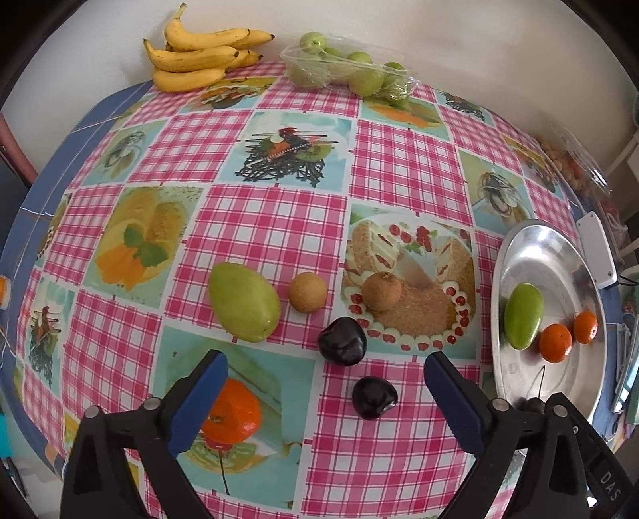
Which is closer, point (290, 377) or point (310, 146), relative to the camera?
point (290, 377)

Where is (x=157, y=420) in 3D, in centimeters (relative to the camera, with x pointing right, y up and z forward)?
(-5.3, -4.4, 5.5)

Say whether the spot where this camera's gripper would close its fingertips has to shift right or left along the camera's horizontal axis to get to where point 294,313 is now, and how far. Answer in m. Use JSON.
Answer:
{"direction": "left", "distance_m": 0.019}

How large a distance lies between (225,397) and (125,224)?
0.196 metres

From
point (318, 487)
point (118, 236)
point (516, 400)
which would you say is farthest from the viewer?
point (118, 236)

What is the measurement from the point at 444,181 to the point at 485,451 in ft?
0.785

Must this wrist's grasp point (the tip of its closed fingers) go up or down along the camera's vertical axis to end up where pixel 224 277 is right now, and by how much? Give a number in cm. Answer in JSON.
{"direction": "up", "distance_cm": 3.7}

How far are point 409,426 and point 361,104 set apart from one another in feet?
1.116

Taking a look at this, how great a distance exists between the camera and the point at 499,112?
0.298 meters

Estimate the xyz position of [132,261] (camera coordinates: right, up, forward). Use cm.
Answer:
(-16.7, 1.7, 16.6)

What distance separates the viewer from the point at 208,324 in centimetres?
15.5

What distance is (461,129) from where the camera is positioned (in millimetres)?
255

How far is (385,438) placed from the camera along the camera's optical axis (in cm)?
13.6

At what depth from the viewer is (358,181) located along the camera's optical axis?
205mm

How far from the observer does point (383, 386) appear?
133mm

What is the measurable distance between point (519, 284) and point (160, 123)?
454 millimetres

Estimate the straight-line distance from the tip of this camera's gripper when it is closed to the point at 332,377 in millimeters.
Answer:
35

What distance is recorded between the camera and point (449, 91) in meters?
0.302

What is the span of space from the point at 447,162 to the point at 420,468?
0.960ft

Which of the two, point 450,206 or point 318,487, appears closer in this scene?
point 318,487

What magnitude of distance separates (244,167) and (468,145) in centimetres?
27.3

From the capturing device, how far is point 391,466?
0.421ft

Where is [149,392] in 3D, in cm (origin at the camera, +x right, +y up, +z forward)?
(-12.8, -8.2, 13.3)

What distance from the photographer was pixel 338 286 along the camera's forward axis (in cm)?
17.2

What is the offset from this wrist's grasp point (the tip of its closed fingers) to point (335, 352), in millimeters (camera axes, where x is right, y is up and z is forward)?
(7, -6, 6)

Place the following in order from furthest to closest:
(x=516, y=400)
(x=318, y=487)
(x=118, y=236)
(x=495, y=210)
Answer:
1. (x=495, y=210)
2. (x=118, y=236)
3. (x=516, y=400)
4. (x=318, y=487)

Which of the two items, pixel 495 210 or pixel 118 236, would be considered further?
pixel 495 210
